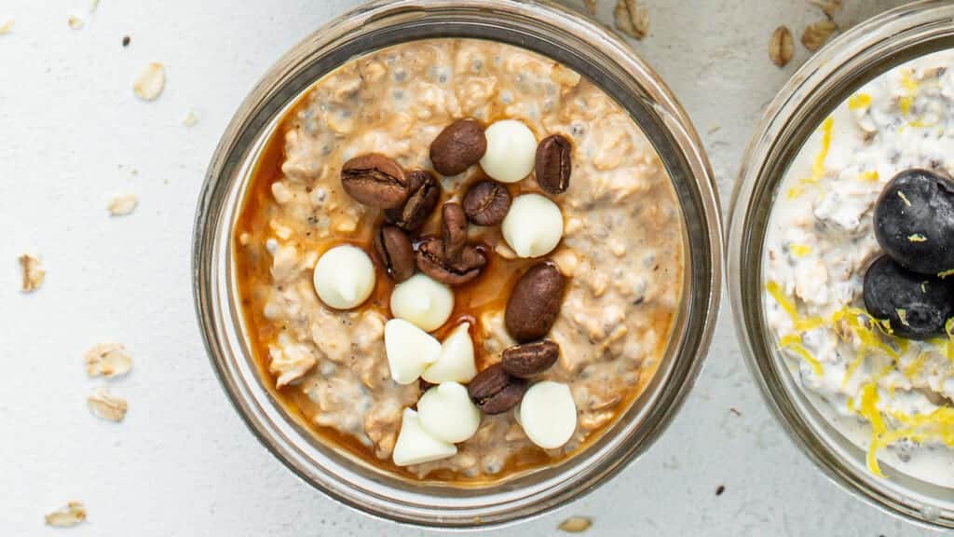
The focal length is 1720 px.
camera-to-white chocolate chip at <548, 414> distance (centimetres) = 25.9
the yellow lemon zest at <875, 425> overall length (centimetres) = 1.4
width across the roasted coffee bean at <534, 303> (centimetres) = 0.8
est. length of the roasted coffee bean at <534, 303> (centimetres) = 1.3
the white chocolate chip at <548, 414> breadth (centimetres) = 1.0
